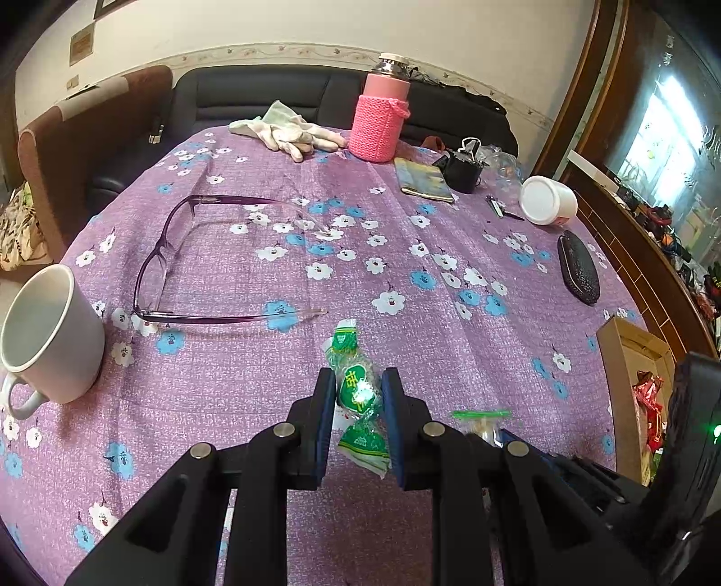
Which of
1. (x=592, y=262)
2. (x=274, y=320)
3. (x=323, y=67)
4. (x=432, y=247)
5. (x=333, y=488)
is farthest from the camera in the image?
(x=323, y=67)

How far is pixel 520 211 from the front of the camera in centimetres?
40.8

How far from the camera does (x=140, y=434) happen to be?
117 millimetres

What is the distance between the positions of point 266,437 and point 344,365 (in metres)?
0.06

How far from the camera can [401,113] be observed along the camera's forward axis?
0.34 m

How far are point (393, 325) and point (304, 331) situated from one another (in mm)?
67

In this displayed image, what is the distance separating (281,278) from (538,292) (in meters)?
0.28

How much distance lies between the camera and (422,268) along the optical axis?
0.841 feet

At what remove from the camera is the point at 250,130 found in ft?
1.27

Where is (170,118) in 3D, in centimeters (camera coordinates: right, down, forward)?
(-94.9, -93.2, 91.7)

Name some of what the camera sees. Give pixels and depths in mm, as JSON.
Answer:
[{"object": "counter", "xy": [451, 316], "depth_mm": 224}, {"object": "green-wrapped candy", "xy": [358, 392], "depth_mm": 111}]

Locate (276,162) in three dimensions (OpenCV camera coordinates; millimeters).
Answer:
(-121, -206, 356)

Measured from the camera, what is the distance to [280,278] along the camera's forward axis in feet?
0.72

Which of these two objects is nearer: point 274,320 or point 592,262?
point 274,320

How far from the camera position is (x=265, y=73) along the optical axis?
91.9 centimetres

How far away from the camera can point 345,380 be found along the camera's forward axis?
0.383 feet

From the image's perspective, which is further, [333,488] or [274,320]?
[274,320]

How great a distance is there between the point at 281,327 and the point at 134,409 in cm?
12.3
